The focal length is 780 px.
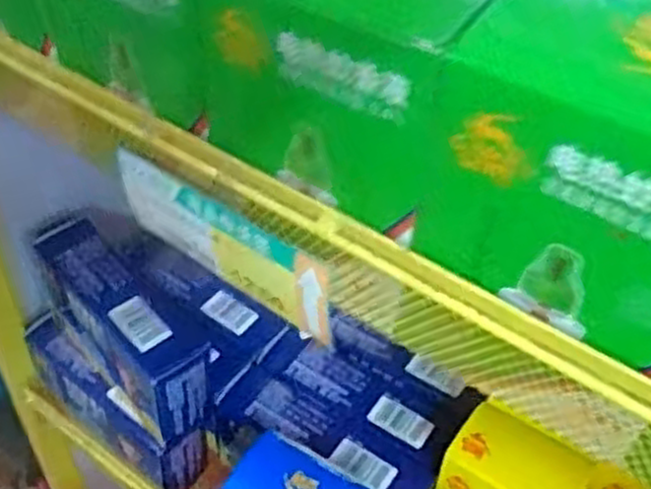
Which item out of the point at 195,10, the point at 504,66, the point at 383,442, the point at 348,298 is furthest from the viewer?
the point at 383,442

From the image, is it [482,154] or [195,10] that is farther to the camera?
[195,10]

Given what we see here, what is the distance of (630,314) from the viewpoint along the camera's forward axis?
17.5cm

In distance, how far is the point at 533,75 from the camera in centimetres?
15.5

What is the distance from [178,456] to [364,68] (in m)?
0.360

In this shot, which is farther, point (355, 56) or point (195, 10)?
point (195, 10)

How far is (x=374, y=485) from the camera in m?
0.453

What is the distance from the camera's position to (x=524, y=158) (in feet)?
0.539

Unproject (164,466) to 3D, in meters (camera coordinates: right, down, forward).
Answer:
(-0.100, 0.139, 0.481)

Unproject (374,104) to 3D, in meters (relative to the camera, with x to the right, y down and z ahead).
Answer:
(0.011, -0.032, 0.181)

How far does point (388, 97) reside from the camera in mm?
177

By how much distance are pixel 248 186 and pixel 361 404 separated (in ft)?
0.995

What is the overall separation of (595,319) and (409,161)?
54 millimetres

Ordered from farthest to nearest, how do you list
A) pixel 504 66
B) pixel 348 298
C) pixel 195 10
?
pixel 348 298 > pixel 195 10 > pixel 504 66

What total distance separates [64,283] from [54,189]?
0.325 feet

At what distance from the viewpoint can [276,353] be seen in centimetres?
51.1

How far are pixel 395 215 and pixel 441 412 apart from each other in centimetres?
31.4

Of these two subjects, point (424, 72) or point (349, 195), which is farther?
point (349, 195)

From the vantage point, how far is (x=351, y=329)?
529mm

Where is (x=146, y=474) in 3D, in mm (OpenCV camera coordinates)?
(-113, 144, 482)

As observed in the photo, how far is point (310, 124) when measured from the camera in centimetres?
19.8

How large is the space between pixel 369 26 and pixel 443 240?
58 mm

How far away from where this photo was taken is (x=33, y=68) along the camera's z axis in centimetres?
25.1
